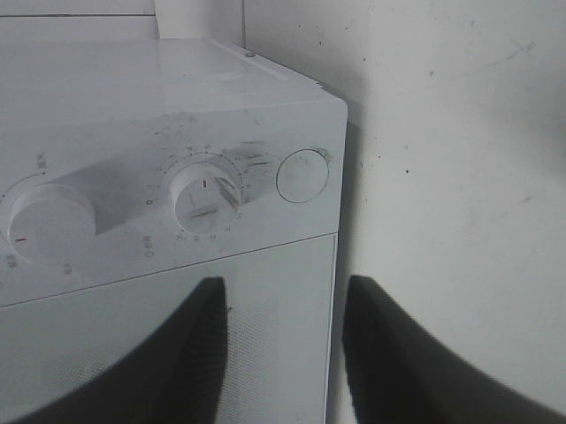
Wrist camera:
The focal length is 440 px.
Prompt: Need the farther of the spot at pixel (110, 328) and the spot at pixel (361, 265) from the camera.
Response: The farther one is the spot at pixel (361, 265).

Prompt: 54 cm: is the spot at pixel (13, 70) farther than that from the camera? True or false?
Response: false

Prompt: Estimate the camera's range to the spot at pixel (14, 70).
Response: Close to 31.3 cm.

